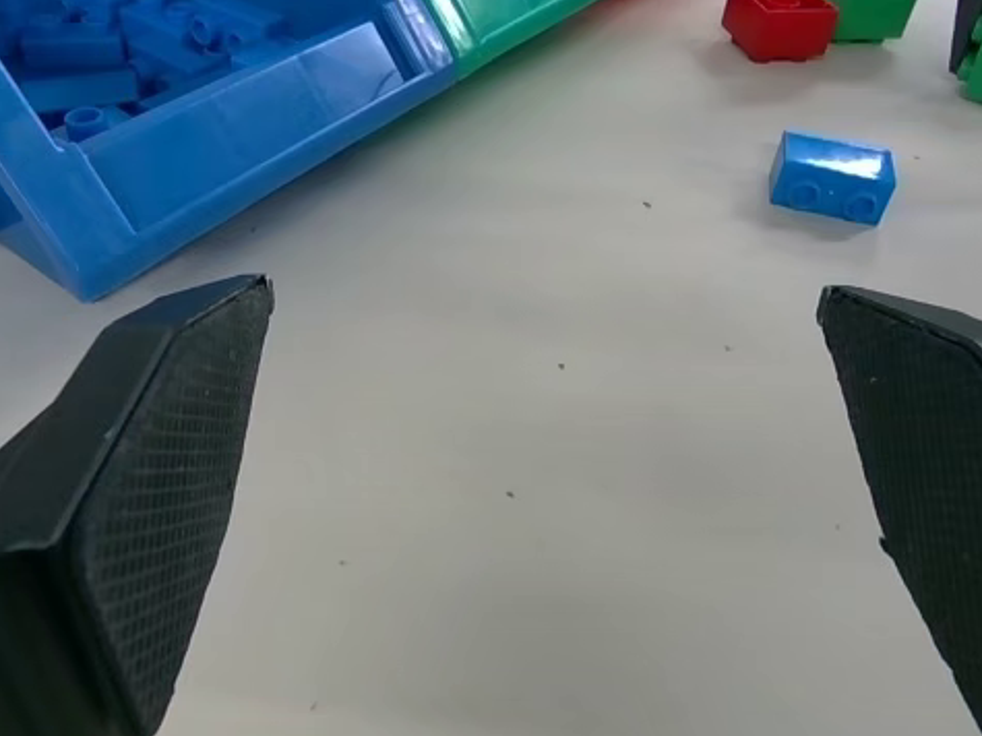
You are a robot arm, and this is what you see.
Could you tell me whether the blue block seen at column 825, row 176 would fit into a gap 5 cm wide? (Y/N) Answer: Y.
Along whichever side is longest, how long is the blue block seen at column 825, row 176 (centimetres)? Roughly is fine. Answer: I'd say 3 cm.
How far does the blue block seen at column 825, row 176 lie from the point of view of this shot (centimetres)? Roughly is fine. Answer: 23 cm or so.
